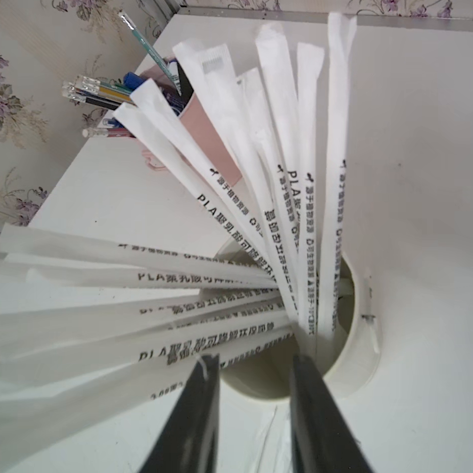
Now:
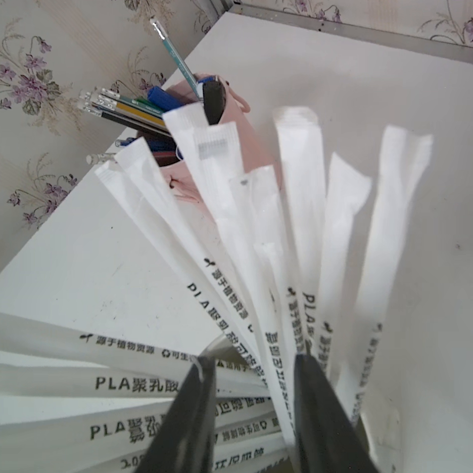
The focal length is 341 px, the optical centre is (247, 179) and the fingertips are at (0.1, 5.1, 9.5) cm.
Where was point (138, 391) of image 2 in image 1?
[171, 281]
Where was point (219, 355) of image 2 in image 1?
[228, 257]
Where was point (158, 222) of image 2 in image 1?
[169, 147]
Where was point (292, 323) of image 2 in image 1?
[284, 196]
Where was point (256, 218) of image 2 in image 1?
[250, 110]
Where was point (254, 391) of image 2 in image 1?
[260, 283]
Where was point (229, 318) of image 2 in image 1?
[233, 219]
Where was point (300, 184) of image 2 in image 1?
[277, 83]
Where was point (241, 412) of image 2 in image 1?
[252, 298]
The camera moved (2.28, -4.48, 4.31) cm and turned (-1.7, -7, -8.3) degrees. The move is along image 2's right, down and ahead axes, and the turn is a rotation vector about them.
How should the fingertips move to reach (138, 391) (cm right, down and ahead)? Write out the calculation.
Match in image 1: (171, 281)
Lens distortion: small
Without the rotation = (171, 281) rotated by (1.7, 7, 8.3) degrees = (201, 259)
Parallax in y = 259 - 391 = -132 px
Pixels from centre = 259 - 179 = 80 px
Depth = (focal length * move down - pixels from centre * move ahead) / parallax = (341 * (-4.48) - 80 * 4.31) / (-132) = (-1527.68 - 344.8) / (-132) = -1872.48 / (-132) = 14.2 cm
Right of the camera: about -4.6 cm
Down from the camera: about 8.3 cm
From the fingertips = (right, down, depth) - fingertips = (-4.6, 8.3, 14.2) - (0.1, 5.1, 9.5) = (-4.7, 3.2, 4.7) cm
Between the fingers? no
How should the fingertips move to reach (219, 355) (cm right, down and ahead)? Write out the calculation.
Match in image 1: (228, 257)
Lens distortion: small
Without the rotation = (228, 257) rotated by (1.7, 7, 8.3) degrees = (259, 246)
Parallax in y = 246 - 355 = -109 px
Pixels from centre = 246 - 179 = 67 px
Depth = (focal length * move down - pixels from centre * move ahead) / parallax = (341 * (-4.48) - 67 * 4.31) / (-109) = (-1527.68 - 288.77) / (-109) = -1816.45 / (-109) = 16.7 cm
Right of the camera: about -1.4 cm
Down from the camera: about 8.1 cm
From the fingertips = (right, down, depth) - fingertips = (-1.4, 8.1, 16.7) - (0.1, 5.1, 9.5) = (-1.5, 3.0, 7.2) cm
Between the fingers? no
